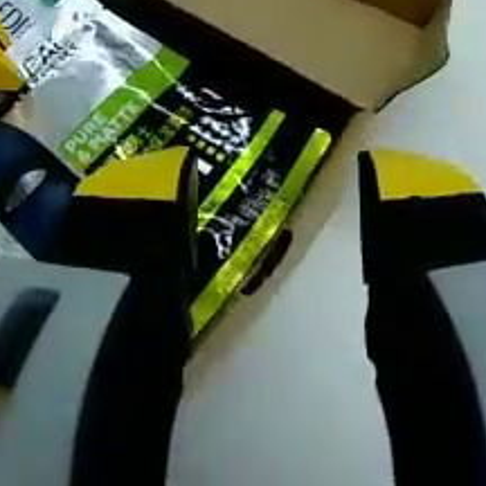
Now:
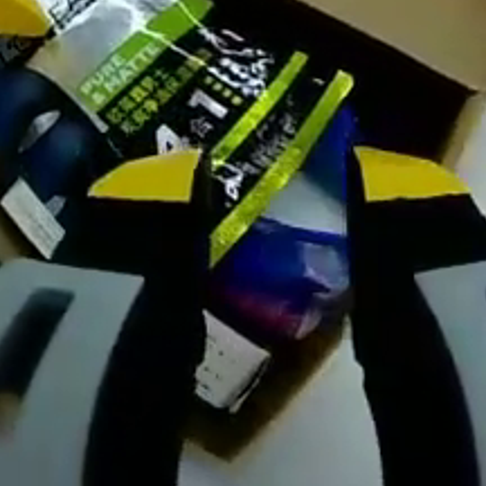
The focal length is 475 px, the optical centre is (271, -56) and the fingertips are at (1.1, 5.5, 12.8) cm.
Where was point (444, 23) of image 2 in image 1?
[355, 47]
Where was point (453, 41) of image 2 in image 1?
[359, 64]
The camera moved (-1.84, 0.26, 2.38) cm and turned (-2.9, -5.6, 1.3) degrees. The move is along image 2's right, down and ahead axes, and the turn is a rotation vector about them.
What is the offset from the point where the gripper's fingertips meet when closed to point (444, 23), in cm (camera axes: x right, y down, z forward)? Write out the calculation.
Same point in image 1: (355, 47)
Lens distortion: too large to triangulate
Depth ≈ 21.9 cm
Right of the camera ≈ 8.4 cm
Down from the camera ≈ 3.8 cm
From the fingertips = (right, down, depth) - fingertips = (8.4, 3.8, 21.9) - (1.1, 5.5, 12.8) = (7.3, -1.7, 9.1) cm
If I closed now, would that point be between the fingertips? no
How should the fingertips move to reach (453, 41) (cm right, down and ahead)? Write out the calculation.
Same point in image 1: (359, 64)
Lens distortion: too large to triangulate
Depth ≈ 20.0 cm
Right of the camera ≈ 8.2 cm
Down from the camera ≈ 4.4 cm
From the fingertips = (right, down, depth) - fingertips = (8.2, 4.4, 20.0) - (1.1, 5.5, 12.8) = (7.1, -1.1, 7.2) cm
If I closed now, would that point be between the fingertips? no
